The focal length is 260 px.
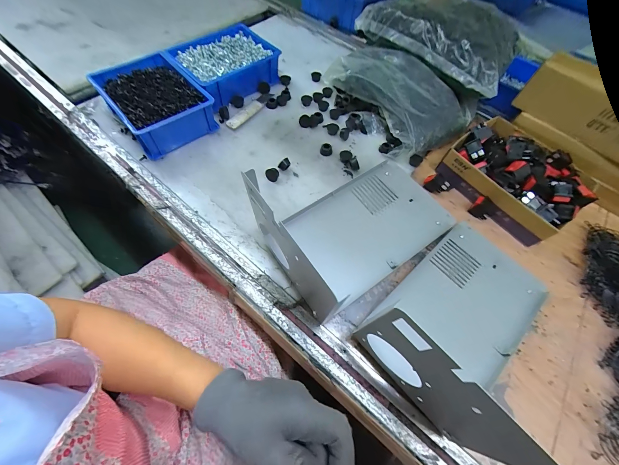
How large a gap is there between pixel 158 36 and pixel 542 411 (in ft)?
3.429

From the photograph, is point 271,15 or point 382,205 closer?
point 382,205

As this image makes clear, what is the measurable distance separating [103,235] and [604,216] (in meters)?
1.577

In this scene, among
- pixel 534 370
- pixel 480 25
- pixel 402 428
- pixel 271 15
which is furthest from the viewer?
pixel 271 15

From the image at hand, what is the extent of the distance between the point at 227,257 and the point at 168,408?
0.198 meters

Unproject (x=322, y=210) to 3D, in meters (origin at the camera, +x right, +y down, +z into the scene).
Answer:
(0.021, -0.036, 0.425)

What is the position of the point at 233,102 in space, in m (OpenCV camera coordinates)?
(-0.160, -0.271, 0.553)

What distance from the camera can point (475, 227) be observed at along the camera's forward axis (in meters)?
0.459

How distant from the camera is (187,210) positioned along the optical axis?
0.428 m

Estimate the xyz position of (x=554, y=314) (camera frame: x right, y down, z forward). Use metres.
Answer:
(0.362, 0.122, 0.392)

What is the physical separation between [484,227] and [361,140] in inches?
11.18

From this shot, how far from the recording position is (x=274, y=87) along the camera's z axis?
1.957 feet

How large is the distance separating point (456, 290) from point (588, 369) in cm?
19.4

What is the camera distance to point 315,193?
0.471 m

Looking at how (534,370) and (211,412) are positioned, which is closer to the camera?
(211,412)

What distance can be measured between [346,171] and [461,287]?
0.892 ft

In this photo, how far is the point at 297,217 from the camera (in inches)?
16.28

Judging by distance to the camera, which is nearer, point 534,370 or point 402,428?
point 402,428

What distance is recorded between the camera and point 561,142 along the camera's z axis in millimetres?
498

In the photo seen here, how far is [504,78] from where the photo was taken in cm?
64.2

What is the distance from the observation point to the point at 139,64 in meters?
0.491

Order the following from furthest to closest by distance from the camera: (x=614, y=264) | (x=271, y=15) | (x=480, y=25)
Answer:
(x=271, y=15)
(x=480, y=25)
(x=614, y=264)

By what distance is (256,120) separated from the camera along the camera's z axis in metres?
0.542
